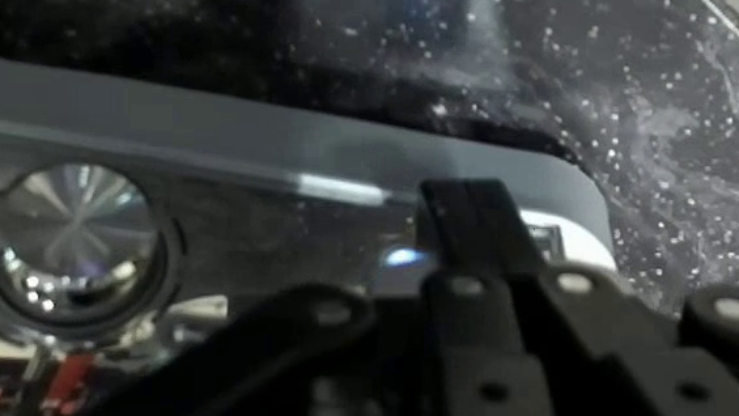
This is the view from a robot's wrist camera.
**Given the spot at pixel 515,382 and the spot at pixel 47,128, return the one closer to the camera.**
spot at pixel 515,382

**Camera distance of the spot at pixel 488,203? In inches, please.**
6.2

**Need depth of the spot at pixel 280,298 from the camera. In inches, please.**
4.8

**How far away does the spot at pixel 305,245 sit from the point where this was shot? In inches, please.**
7.2

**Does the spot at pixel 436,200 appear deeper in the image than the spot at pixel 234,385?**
yes

